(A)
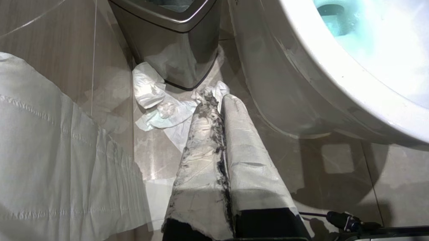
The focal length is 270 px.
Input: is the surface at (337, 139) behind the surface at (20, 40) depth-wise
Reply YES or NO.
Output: YES
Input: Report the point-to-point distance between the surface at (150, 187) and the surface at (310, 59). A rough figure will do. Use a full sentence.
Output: The 3D distance between the surface at (150, 187) and the surface at (310, 59) comes to 575 mm.
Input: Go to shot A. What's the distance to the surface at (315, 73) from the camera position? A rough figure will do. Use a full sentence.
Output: Looking through the camera, the surface at (315, 73) is about 230 mm away.
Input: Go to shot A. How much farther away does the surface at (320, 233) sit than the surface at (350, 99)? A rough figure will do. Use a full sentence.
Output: The additional distance from the camera to the surface at (320, 233), beyond the surface at (350, 99), is 452 mm.
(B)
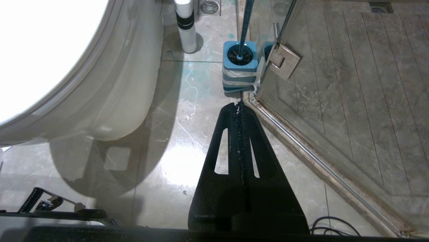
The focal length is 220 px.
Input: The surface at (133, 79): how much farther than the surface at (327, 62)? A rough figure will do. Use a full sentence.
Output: Along the optical axis, the surface at (133, 79) is offset behind the surface at (327, 62) by 163 mm.
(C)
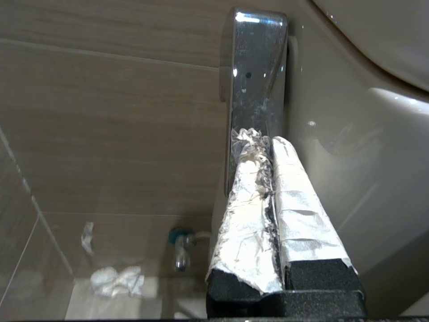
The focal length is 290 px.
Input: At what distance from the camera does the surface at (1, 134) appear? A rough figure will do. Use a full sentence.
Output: The image puts the surface at (1, 134) at a depth of 414 mm.
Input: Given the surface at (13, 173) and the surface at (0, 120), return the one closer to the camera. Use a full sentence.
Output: Checking the surface at (13, 173) against the surface at (0, 120), the one with less depth is the surface at (0, 120).
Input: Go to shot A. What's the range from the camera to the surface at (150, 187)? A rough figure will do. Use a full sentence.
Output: The estimated depth of the surface at (150, 187) from the camera is 697 mm.
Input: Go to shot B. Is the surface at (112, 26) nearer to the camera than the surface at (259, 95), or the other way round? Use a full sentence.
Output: Between the surface at (259, 95) and the surface at (112, 26), the one that comes first in depth is the surface at (112, 26).
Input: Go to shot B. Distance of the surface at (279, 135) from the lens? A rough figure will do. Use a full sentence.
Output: In camera coordinates, the surface at (279, 135) has a depth of 728 mm.
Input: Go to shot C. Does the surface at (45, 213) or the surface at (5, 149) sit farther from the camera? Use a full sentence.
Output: Looking at the surface at (45, 213) and the surface at (5, 149), the one further back is the surface at (45, 213).
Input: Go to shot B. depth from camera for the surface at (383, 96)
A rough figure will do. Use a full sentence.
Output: The surface at (383, 96) sits 388 mm from the camera.
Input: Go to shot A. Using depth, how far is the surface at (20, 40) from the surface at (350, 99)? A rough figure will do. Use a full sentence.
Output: The surface at (20, 40) and the surface at (350, 99) are 361 mm apart.
